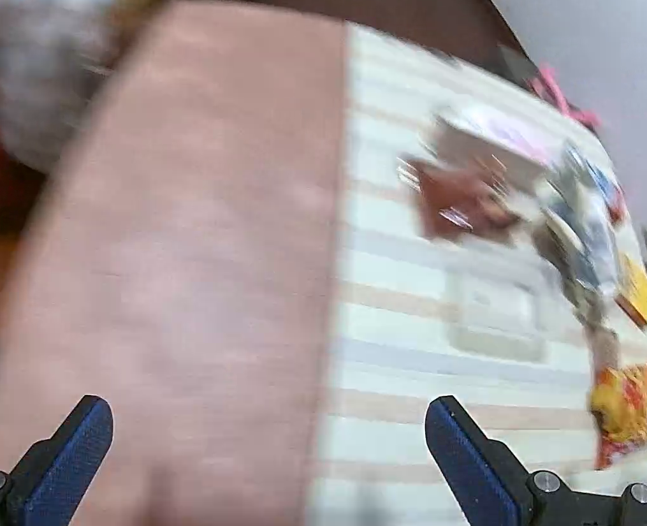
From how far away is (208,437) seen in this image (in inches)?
6.89

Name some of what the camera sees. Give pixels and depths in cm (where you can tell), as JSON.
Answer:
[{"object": "pink blanket", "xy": [188, 268], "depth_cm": 21.0}, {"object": "yellow-and-red snack wrapper", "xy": [628, 415]}, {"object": "brown crumpled wrapper", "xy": [452, 201], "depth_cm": 25.9}]

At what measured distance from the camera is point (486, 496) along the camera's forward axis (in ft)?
0.24

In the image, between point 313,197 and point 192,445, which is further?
point 313,197

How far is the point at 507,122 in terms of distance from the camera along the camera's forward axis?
0.30 m

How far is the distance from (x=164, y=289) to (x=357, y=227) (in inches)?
4.91

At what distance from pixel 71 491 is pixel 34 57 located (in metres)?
0.48

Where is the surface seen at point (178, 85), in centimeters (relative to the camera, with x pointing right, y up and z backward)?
(-10.9, 14.2, -27.1)

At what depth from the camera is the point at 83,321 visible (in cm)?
18.1

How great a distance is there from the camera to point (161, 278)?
0.20m

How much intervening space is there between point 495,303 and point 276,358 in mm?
156

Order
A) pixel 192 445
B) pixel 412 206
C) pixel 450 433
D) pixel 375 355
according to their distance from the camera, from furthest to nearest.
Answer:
pixel 412 206 > pixel 375 355 > pixel 192 445 > pixel 450 433

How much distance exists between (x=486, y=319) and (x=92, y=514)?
0.862ft

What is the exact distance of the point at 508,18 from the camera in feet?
4.75

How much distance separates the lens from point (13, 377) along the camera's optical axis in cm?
15.6

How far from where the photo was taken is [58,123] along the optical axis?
389 millimetres

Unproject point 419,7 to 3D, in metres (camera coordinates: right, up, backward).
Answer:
(0.464, 1.126, -1.432)

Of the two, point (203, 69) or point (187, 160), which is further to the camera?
point (203, 69)
